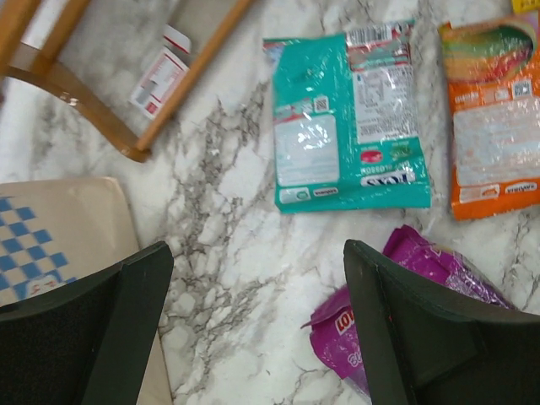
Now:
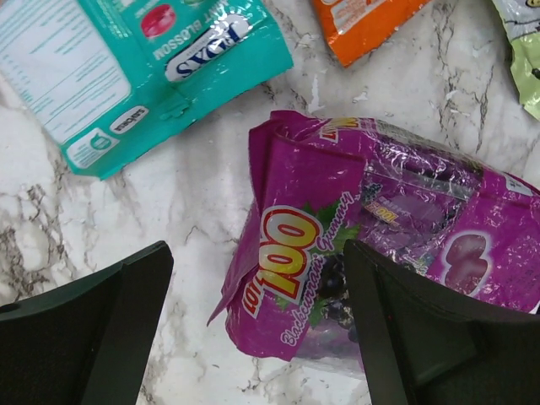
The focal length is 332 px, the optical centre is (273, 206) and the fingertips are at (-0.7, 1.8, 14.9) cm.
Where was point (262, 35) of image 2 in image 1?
[419, 185]
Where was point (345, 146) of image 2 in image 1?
[442, 260]
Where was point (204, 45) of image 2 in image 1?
[388, 176]
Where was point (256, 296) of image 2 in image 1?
[348, 321]
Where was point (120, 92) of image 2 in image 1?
[331, 177]
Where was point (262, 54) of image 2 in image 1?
[413, 193]
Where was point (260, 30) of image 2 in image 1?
[419, 182]
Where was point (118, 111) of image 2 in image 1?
[324, 185]
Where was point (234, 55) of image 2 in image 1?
[399, 187]
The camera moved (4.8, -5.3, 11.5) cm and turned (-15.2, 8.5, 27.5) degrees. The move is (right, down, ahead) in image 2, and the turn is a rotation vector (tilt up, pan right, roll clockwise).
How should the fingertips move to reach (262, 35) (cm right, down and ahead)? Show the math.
Match in image 1: (419, 185)
Lens distortion: small
Without the rotation = (419, 185) rotated by (15.2, -8.5, -27.5) degrees = (326, 42)
Disparity in x = 326 − 262 = 64 px
Pixels from centre = 326 − 273 = 53 px
Depth = (focal length × move right − pixels from centre × move ahead) / disparity = (332 × 4.8 − 53 × 11.5) / 64 = (1593.6 − 609.5) / 64 = 984.1 / 64 = 15.4 cm
Right of the camera = (x − centre x) × depth / focal length = (262 − 273) × 15.4 / 332 = -0.5 cm
Down from the camera = (y − centre y) × depth / focal length = (35 − 206) × 15.4 / 332 = -7.9 cm
Offset = (right, down, depth) − fingertips = (-0.5, -7.9, 15.4) − (-0.7, 1.8, 14.9) = (0.2, -9.7, 0.5) cm
Between the fingers? no
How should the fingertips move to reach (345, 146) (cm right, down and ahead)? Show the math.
Match in image 1: (442, 260)
Lens distortion: small
Without the rotation = (442, 260) rotated by (15.2, -8.5, -27.5) degrees = (373, 104)
Disparity in y = 104 − 146 = -42 px
Pixels from centre = 104 − 206 = -102 px
Depth = (focal length × move down − pixels from centre × move ahead) / disparity = (332 × (-5.3) − (-102) × 11.5) / (-42) = (-1759.6 − (-1173)) / (-42) = -586.6 / (-42) = 14.0 cm
Right of the camera = (x − centre x) × depth / focal length = (345 − 273) × 14.0 / 332 = 3.0 cm
Down from the camera = (y − centre y) × depth / focal length = (146 − 206) × 14.0 / 332 = -2.5 cm
Offset = (right, down, depth) − fingertips = (3.0, -2.5, 14.0) − (-0.7, 1.8, 14.9) = (3.7, -4.3, -0.9) cm
Between the fingers? no
